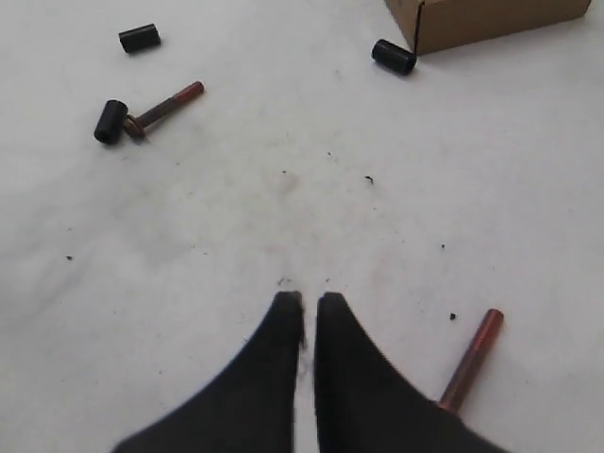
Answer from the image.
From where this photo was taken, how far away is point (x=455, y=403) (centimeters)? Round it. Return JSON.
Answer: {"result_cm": 23}
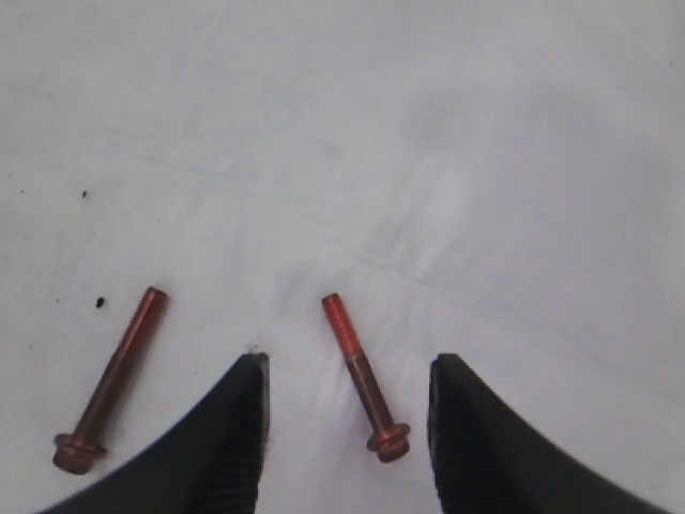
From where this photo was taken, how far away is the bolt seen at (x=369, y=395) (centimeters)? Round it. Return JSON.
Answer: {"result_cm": 23}
